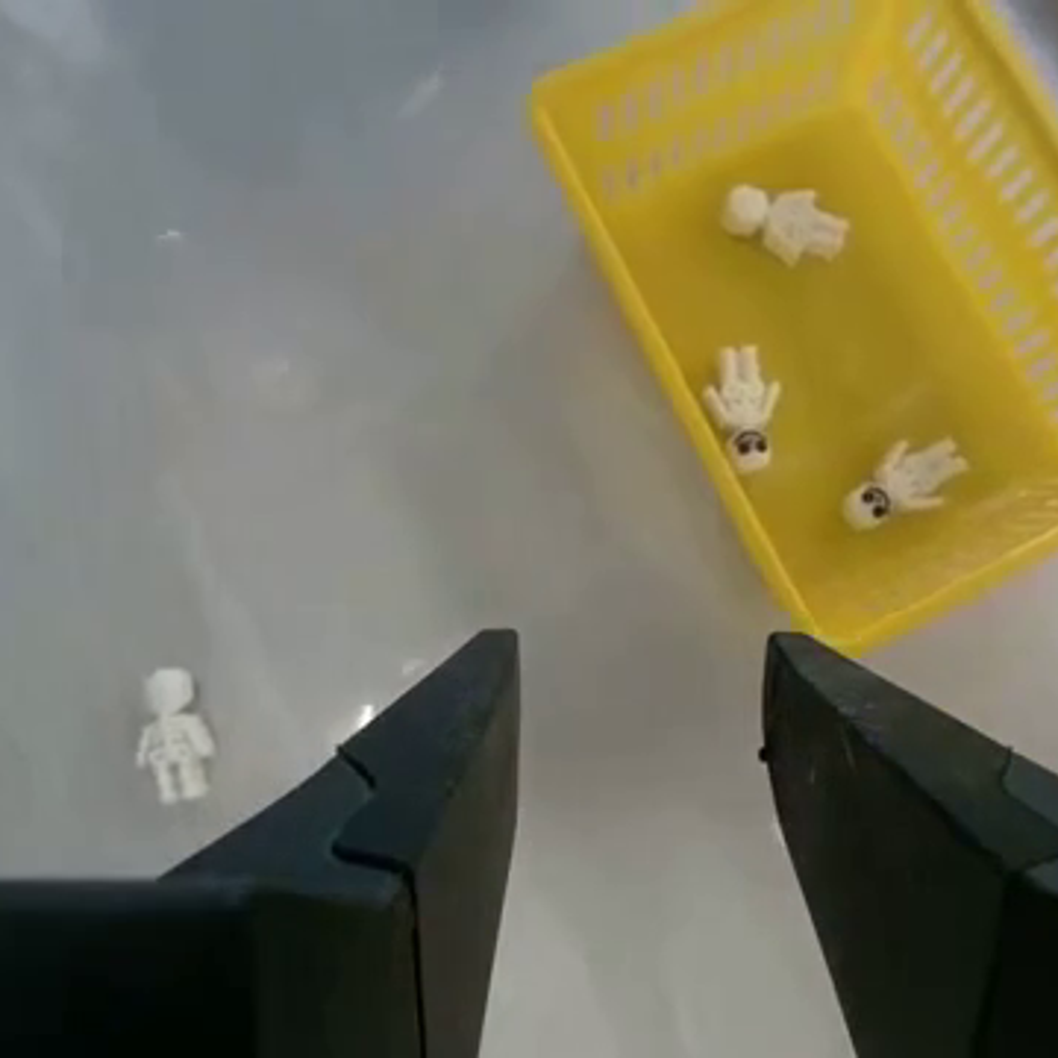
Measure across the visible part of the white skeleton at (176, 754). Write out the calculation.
True span ≈ 3.5 cm
Endpoints: (176, 668), (176, 803)
Apparent span = 803 − 668 = 135 px
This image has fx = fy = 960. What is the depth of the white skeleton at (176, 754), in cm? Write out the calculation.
Distance = focal length × true span ÷ apparent span = 960 × 3.5 ÷ 135 = 24.9 cm
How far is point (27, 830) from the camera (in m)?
0.253
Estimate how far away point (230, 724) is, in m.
0.258
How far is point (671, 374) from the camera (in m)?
0.217
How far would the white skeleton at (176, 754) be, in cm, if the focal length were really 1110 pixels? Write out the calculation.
Distance = focal length × true span ÷ apparent span = 1110 × 3.5 ÷ 135 = 28.8 cm
